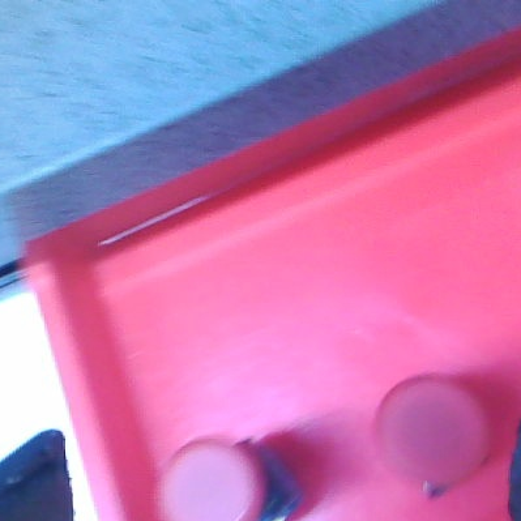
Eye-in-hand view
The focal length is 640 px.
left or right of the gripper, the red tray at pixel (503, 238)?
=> right
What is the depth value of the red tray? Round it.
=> approximately 31 centimetres
